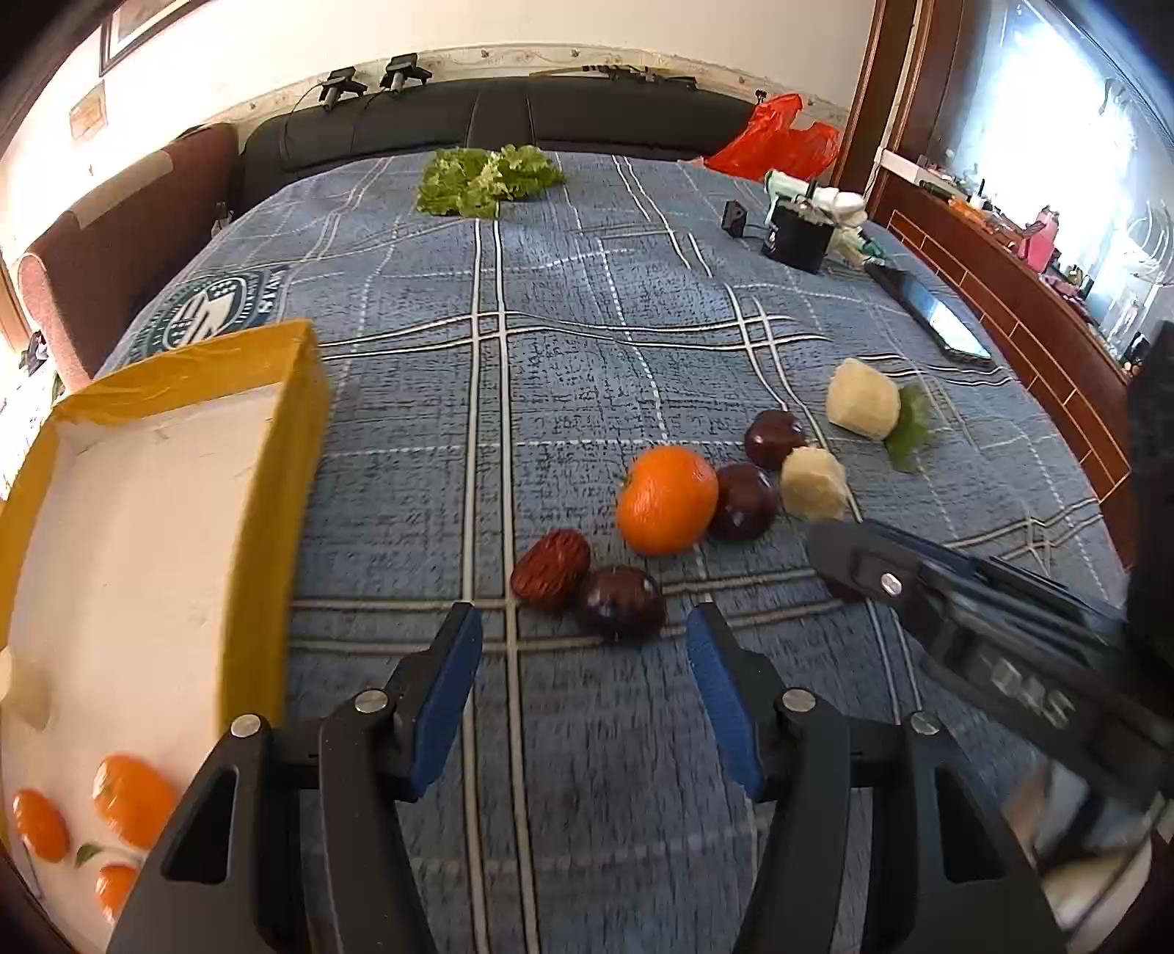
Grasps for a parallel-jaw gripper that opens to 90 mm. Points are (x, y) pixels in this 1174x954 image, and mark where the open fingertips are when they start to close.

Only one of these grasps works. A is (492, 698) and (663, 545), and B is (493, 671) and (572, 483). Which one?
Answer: B

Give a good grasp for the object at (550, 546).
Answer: [[489, 569], [685, 630]]

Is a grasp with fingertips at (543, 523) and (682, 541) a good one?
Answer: No

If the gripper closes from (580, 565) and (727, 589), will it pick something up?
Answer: No

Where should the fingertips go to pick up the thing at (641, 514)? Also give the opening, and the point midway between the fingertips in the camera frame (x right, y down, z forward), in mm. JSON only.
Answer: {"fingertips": [[590, 493], [728, 551]], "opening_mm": 54, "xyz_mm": [26, 10, 158]}

